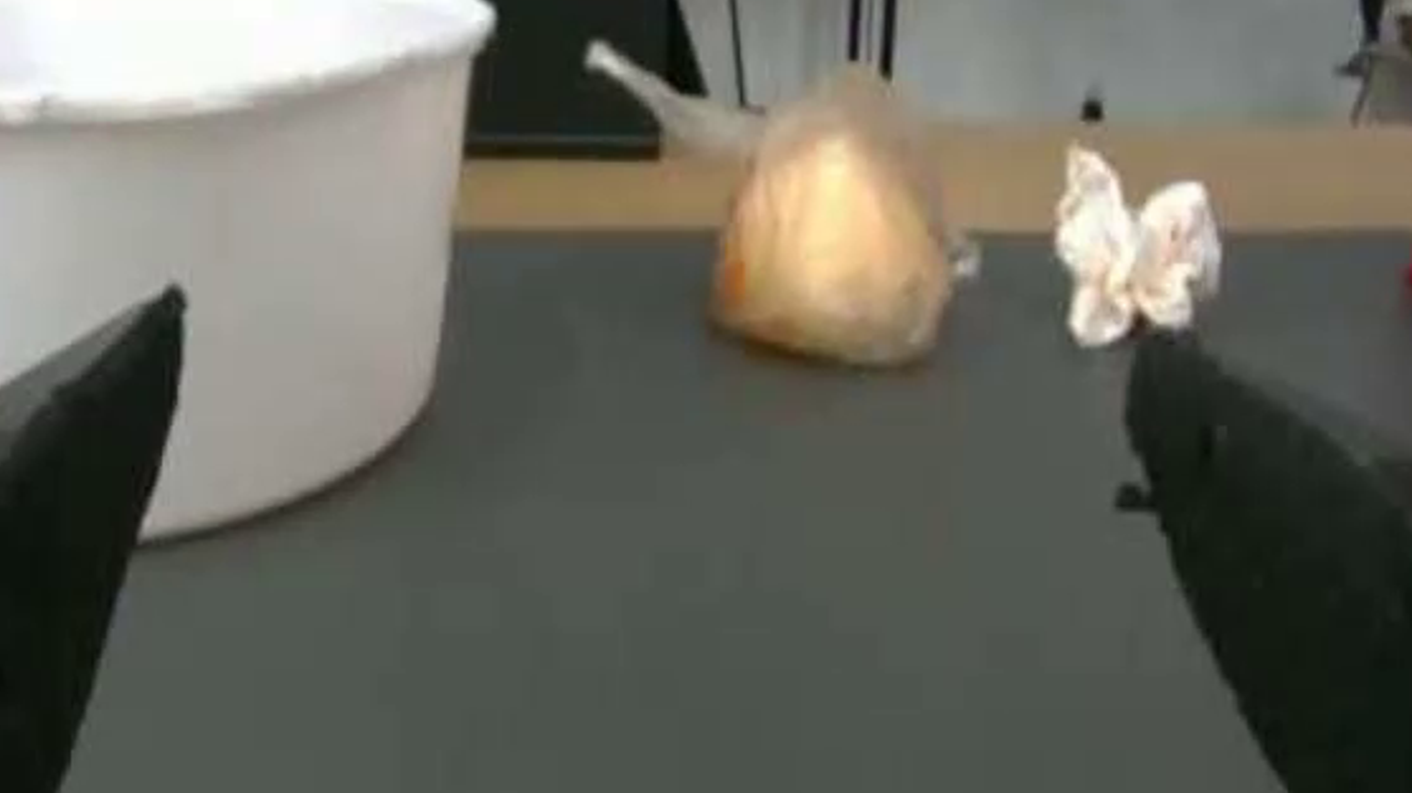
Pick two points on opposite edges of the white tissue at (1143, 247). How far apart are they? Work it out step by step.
Physical size ≈ 5.6 cm
Edge pixels: (1058, 247), (1220, 247)
Size in the image = 1220 − 1058 = 162 px
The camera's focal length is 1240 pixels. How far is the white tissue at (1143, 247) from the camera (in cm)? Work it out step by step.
Depth = focal length × physical size ÷ size in the image = 1240 × 5.6 ÷ 162 = 42.9 cm
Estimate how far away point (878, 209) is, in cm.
41.0
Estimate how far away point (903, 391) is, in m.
0.398
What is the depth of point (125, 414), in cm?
11.2
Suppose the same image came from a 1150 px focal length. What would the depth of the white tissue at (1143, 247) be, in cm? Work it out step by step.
Depth = focal length × physical size ÷ size in the image = 1150 × 5.6 ÷ 162 = 39.8 cm
